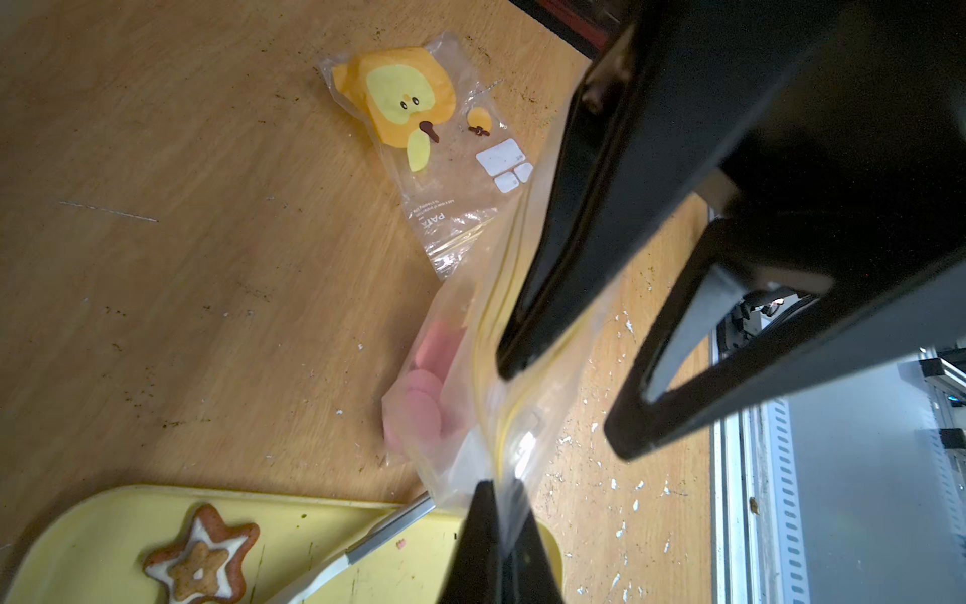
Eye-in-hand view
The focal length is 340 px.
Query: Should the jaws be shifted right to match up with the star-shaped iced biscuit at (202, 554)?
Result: Nope
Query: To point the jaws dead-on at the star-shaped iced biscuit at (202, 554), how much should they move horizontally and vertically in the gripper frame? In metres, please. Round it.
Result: left: 0.16 and down: 0.11
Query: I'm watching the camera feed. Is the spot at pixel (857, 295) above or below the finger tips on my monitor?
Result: Above
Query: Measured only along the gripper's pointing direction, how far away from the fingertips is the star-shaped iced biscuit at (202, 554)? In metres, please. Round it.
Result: 0.05
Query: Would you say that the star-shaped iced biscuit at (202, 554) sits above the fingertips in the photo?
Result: Nope
